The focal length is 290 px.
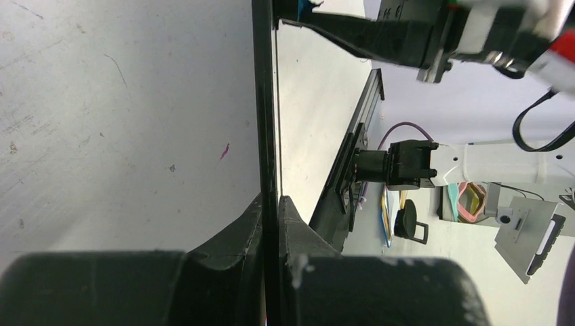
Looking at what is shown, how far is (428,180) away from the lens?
1.565ft

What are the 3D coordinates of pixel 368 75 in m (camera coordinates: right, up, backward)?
(0.189, 0.209, -0.668)

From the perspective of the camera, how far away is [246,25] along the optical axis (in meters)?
0.266

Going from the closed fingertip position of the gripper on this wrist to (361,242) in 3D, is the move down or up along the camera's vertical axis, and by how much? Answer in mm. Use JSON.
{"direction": "down", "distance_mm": 161}

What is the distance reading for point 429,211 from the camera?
271.2 cm

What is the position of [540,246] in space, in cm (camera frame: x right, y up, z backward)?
(56.4, -17.6, -64.3)

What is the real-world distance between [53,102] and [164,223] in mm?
96

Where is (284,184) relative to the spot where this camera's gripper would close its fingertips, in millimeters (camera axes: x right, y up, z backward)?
(3, -4, -195)

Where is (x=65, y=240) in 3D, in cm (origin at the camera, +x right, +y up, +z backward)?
(-11.1, -3.7, -14.6)

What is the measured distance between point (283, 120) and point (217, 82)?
0.112 m

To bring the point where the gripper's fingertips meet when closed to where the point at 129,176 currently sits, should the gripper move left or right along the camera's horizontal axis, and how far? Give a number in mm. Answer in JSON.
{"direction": "left", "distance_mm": 88}

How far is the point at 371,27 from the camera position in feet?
0.573

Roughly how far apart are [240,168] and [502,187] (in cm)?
90.2

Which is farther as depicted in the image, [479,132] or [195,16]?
[479,132]

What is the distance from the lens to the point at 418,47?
0.154 metres

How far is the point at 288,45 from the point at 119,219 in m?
0.257

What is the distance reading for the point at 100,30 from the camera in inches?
6.12

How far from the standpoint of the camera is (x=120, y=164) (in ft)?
0.556

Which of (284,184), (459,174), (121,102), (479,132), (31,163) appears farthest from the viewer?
(479,132)

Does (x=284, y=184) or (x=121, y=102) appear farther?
(x=284, y=184)

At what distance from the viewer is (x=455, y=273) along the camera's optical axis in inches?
1.34

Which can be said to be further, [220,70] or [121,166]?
[220,70]

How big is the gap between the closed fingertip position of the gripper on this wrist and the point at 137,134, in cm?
9.7

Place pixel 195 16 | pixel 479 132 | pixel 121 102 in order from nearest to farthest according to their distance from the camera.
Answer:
1. pixel 121 102
2. pixel 195 16
3. pixel 479 132

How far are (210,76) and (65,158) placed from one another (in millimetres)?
119

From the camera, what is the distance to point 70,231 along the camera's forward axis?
0.486ft

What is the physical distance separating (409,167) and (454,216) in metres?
2.514
